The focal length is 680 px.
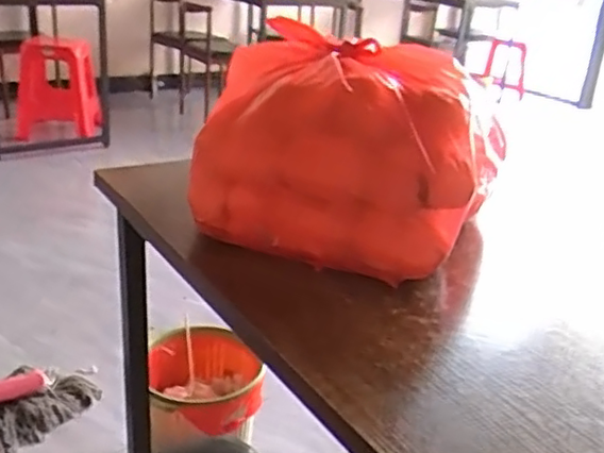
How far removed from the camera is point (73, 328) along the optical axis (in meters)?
1.878

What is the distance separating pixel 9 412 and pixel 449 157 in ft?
4.092

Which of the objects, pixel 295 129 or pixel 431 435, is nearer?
pixel 431 435

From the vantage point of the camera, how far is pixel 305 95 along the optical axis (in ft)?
2.373

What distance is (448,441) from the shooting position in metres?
0.476

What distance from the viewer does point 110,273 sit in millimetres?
2373

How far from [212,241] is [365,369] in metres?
0.253

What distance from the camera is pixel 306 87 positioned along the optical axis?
2.382 feet

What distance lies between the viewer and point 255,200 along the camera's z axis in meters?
0.721

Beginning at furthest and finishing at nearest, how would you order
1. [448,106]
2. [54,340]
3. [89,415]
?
1. [54,340]
2. [89,415]
3. [448,106]

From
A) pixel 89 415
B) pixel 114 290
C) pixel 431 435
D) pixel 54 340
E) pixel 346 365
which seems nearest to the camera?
pixel 431 435

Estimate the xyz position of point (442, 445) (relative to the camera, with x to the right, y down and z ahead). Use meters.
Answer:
(0.097, 0.151, 0.473)

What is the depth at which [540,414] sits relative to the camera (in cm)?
50.6

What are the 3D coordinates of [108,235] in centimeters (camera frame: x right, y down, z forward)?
(-75.5, 3.5, 264.4)

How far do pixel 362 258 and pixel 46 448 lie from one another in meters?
1.138

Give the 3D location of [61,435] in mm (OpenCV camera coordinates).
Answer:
(-547, 475, 1538)

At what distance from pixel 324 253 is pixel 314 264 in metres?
0.016

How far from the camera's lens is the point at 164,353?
4.609ft

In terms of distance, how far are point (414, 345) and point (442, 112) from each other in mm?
251

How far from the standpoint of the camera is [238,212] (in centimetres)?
72.8

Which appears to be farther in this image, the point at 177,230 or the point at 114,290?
the point at 114,290

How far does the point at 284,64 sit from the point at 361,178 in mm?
214
